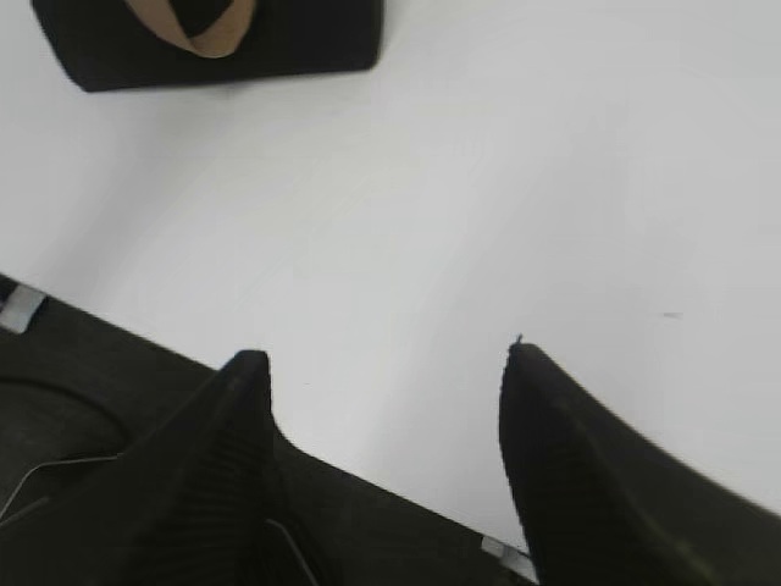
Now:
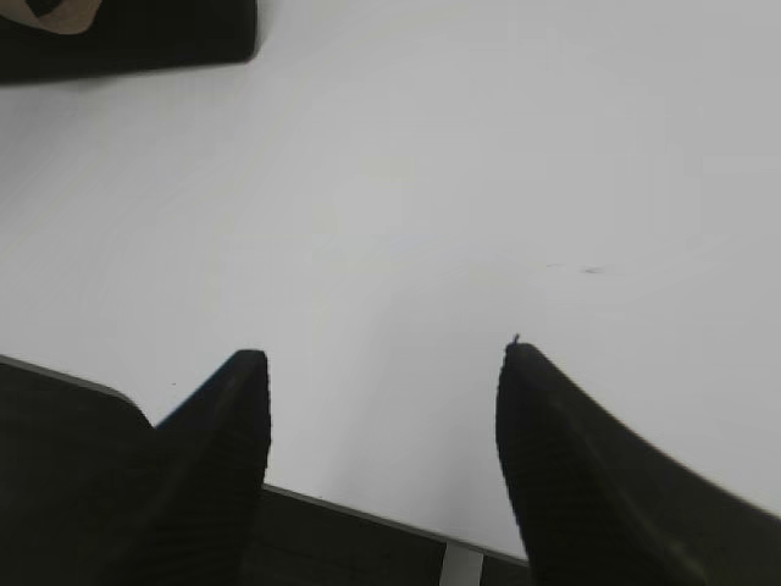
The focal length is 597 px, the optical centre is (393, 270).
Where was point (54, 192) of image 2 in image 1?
[203, 196]
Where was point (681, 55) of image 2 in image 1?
out of view
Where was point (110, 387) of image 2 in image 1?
hidden
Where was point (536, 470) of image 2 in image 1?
on the gripper
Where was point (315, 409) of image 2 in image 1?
[408, 416]
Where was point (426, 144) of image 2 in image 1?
[530, 167]
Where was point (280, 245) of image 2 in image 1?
[387, 263]
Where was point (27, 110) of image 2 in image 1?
[179, 112]
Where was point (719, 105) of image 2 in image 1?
out of view
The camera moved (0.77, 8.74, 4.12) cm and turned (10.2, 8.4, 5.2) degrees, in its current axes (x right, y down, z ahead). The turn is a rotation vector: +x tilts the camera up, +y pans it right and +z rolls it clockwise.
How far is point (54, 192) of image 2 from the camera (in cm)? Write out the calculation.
Same point in image 1: (203, 196)
Lens distortion: small
With the camera's turn undone = (203, 196) rotated by (-10.2, -8.4, -5.2) degrees = (101, 324)
Shift in y = 324 - 192 = 132 px
Pixels from centre = 324 - 270 = 54 px
Depth = (focal length · move down - pixels from centre · move ahead) / shift = (597 · 8.74 - 54 · 4.12) / 132 = (5217.78 - 222.48) / 132 = 4995.3 / 132 = 37.8 cm
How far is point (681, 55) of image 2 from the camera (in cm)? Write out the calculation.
Same point in image 1: out of view, so can't triangulate
Estimated depth ≈ 48.9 cm
